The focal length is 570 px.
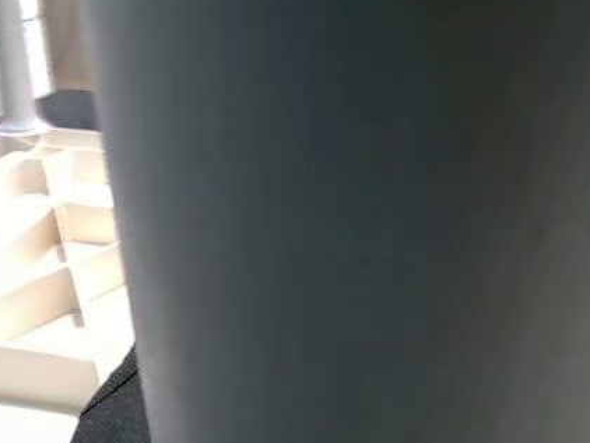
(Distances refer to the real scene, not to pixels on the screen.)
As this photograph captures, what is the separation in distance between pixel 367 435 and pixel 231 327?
16mm

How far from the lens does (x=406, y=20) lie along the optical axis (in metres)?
0.04

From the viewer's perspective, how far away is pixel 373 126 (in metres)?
0.04

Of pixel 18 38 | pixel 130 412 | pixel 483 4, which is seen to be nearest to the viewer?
pixel 483 4

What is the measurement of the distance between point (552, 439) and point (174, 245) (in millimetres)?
40

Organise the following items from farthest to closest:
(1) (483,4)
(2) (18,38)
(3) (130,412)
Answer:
(2) (18,38) → (3) (130,412) → (1) (483,4)

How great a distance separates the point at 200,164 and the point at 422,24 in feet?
0.07

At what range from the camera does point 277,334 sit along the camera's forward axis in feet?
0.16

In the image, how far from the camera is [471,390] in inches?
1.94

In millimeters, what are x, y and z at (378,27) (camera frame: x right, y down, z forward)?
(6, -13, 39)

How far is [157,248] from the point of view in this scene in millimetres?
52

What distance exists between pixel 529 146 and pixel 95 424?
5.9cm

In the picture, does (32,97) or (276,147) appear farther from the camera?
(32,97)

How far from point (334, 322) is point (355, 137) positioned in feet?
0.05

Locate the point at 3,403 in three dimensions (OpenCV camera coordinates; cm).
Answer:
(-13.7, 8.5, 25.7)

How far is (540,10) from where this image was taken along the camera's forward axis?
0.125 ft

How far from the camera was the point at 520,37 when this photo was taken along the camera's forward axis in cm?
3.9

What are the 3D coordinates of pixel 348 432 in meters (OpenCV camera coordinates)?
(0.005, 0.019, 0.052)

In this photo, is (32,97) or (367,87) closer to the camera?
(367,87)

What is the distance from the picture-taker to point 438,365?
0.05m

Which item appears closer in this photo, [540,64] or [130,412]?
[540,64]

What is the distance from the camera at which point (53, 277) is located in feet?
1.01

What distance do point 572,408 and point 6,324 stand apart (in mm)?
300
